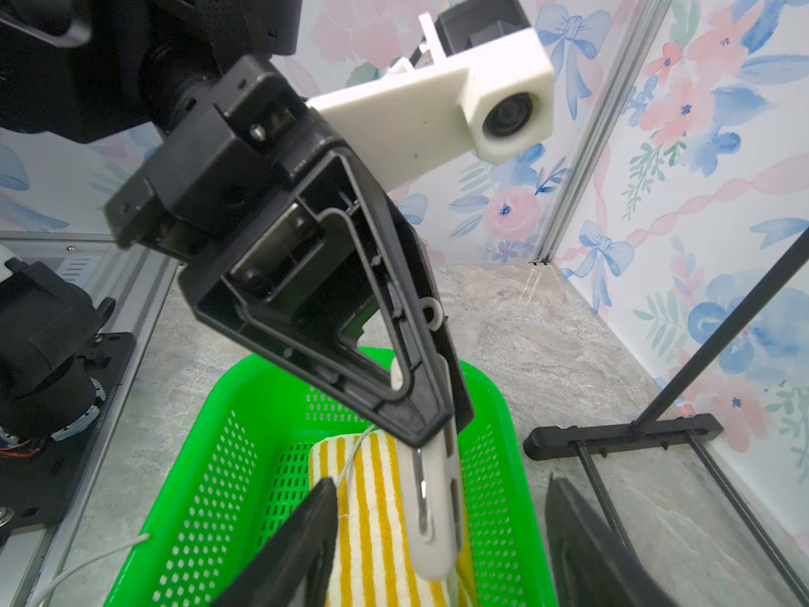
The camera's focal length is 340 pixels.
> Please report the distance between the lens and the pale clothespin at x=438, y=517. [meters] Roughly is fine. Digits only.
0.09
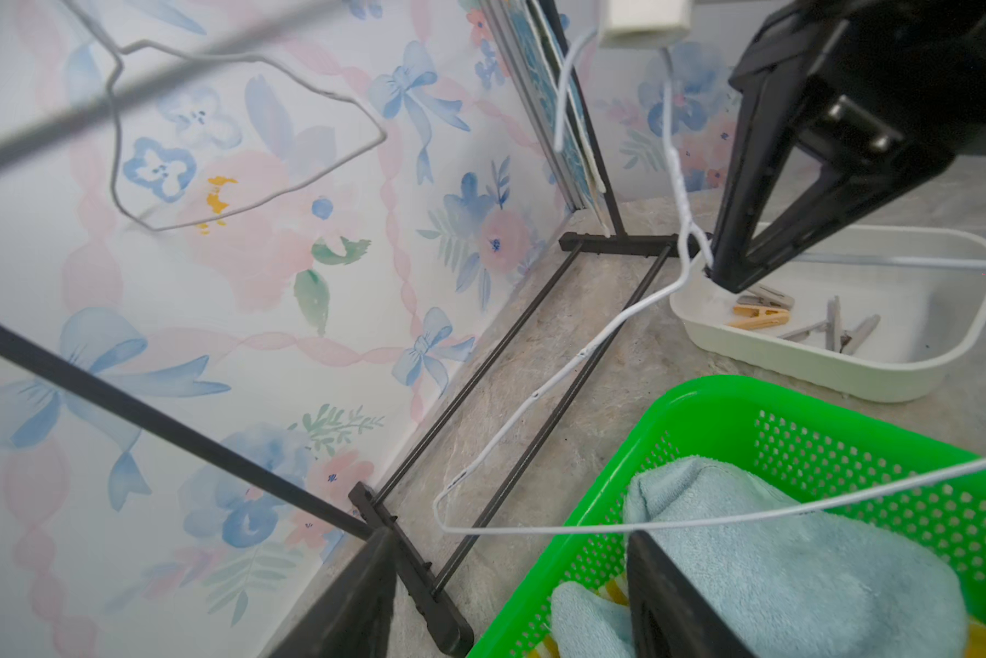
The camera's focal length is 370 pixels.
> Please report the distance between the lens and the white tray at x=853, y=376. [meters] Roughly is fine. Digits only.
0.31
